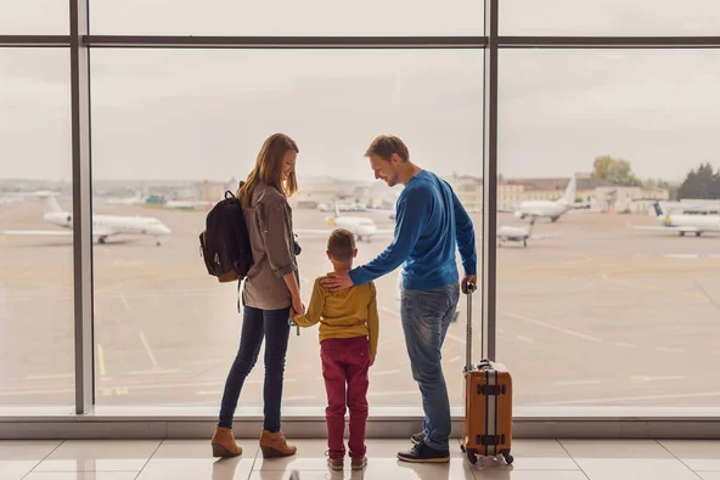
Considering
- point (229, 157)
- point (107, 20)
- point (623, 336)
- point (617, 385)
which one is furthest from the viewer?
point (623, 336)

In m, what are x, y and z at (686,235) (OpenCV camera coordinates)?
(2.21, -0.03, 4.91)

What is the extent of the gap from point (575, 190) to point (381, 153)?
3.22 metres

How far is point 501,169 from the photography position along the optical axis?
356 cm

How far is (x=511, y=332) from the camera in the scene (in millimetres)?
23511

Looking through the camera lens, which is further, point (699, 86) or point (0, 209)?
point (699, 86)

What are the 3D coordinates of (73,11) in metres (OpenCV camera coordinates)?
(-1.34, -1.07, 3.40)

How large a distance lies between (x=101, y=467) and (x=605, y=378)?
16728mm

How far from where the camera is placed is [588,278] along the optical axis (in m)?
31.2

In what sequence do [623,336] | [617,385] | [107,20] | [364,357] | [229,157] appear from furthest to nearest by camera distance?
1. [623,336]
2. [617,385]
3. [229,157]
4. [107,20]
5. [364,357]

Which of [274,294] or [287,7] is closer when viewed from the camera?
[274,294]

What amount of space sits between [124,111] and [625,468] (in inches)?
139

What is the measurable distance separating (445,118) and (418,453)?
1.89 m

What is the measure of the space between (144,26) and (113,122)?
72 centimetres

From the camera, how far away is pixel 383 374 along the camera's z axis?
611 inches

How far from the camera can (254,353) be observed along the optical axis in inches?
126

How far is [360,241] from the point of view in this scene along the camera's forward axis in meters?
3.95

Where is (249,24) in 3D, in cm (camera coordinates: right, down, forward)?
(-56, -110, 369)

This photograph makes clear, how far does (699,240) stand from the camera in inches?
187

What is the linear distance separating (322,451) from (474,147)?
65.3 inches

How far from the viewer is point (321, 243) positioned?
3.74 m

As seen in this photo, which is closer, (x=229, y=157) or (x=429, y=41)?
(x=429, y=41)

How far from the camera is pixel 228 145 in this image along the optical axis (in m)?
4.26
